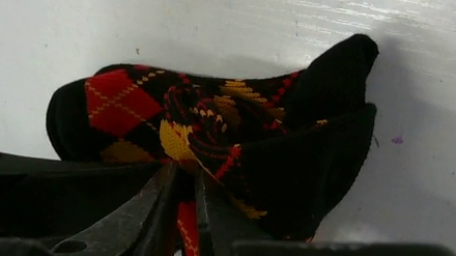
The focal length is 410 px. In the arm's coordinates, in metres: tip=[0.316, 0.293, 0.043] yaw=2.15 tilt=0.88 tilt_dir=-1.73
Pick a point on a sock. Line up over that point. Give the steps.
Sock: pixel (283, 140)
Going straight down, the gripper lands at: (186, 172)
Error right in the image ≈ 0.041 m
Error up in the image ≈ 0.024 m
Image right, in the arm's axes = (cos(yaw), sin(yaw)) = (cos(2.15), sin(2.15)) = (-0.547, 0.837)
Image up, in the arm's axes = (-sin(yaw), cos(yaw)) = (-0.837, -0.547)
Move = error right * image right + error up * image up = 0.041 * (-0.547, 0.837) + 0.024 * (-0.837, -0.547) = (-0.043, 0.021) m
Target = tip + move = (0.316, 0.293) + (-0.043, 0.021) = (0.273, 0.314) m
Length of the move = sqrt((-0.043)^2 + 0.021^2) = 0.048 m
Lined up to begin with (within 0.02 m)? 0.048 >= 0.02, so no
